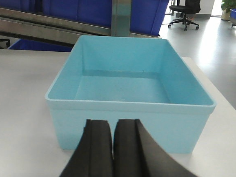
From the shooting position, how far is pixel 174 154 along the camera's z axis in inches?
13.60

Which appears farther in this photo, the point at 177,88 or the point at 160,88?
the point at 160,88

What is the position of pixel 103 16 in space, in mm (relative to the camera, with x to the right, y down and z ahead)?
(-54, -262, 718)

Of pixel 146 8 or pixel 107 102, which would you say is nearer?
pixel 107 102

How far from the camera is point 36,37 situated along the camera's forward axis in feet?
2.297

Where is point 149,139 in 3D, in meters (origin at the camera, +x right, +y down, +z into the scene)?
(0.015, 0.023, 0.094)

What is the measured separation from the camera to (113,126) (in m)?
0.313

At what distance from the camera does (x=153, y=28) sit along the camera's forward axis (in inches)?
29.38

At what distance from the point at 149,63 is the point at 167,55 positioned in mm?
66

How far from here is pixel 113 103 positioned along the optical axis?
28.9cm

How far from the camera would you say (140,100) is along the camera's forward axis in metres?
0.468

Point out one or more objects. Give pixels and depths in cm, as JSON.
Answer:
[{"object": "blue box", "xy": [168, 125], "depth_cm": 30.9}]

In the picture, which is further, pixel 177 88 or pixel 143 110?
pixel 177 88

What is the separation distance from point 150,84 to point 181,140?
220 millimetres

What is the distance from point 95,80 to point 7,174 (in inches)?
11.51

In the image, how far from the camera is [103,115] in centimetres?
30.0

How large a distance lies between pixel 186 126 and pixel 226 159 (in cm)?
9.9

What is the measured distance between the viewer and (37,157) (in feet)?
1.062
